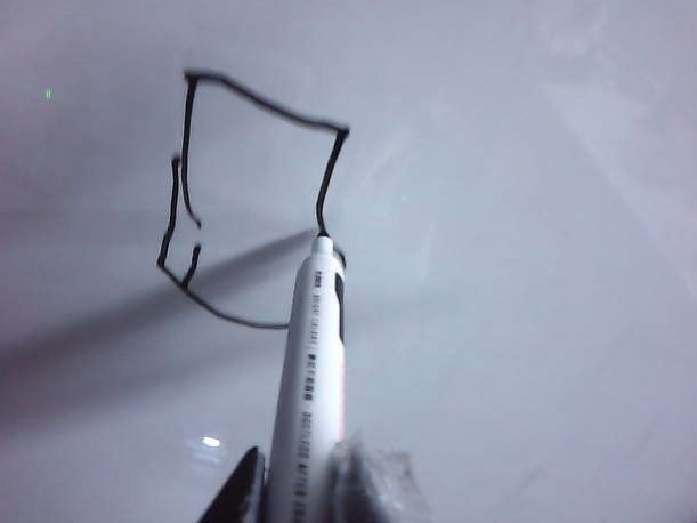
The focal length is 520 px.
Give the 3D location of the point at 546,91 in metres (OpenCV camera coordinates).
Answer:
(0.060, -0.051, 0.157)

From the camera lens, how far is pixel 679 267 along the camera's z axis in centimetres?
18.2

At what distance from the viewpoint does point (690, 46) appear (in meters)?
0.145

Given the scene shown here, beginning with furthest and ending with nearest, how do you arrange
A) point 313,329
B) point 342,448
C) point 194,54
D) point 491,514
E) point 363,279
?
point 491,514
point 363,279
point 194,54
point 313,329
point 342,448

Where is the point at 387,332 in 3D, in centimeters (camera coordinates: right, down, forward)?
(1.6, 2.9, 21.4)

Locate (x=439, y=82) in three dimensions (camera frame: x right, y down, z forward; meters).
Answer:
(0.028, -0.055, 0.159)

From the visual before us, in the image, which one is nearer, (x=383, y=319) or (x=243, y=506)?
(x=243, y=506)

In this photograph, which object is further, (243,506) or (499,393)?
(499,393)

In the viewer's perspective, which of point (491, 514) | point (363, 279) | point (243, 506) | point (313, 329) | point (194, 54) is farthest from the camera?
point (491, 514)

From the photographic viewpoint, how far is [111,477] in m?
0.301

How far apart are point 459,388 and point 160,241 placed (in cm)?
13.9

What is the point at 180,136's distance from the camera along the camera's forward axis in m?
0.177

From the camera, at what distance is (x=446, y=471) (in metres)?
0.258

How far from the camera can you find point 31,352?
250mm

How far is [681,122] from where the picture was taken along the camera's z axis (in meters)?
0.156

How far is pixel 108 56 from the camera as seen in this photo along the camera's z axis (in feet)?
0.542

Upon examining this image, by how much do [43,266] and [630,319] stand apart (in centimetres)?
23.5

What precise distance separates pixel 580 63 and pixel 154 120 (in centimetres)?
13.5

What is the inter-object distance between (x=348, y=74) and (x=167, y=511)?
0.914 ft

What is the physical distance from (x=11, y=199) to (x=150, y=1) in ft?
0.327

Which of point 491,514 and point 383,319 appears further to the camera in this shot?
point 491,514

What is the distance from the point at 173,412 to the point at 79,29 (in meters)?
0.178

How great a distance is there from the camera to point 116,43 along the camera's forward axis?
0.163 m
